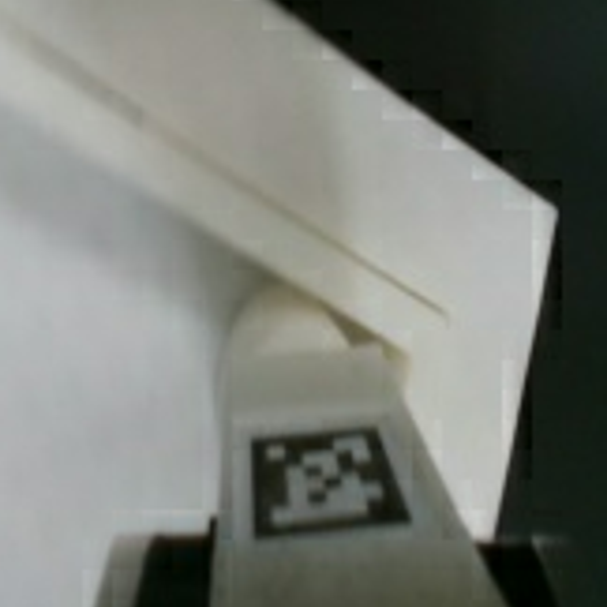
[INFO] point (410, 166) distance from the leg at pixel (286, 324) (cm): 3.3
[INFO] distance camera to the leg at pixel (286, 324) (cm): 13.1
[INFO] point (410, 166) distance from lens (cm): 12.5
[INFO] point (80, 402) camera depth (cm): 14.3
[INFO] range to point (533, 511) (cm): 17.1
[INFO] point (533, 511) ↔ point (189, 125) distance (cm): 11.7
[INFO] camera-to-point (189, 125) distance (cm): 11.5
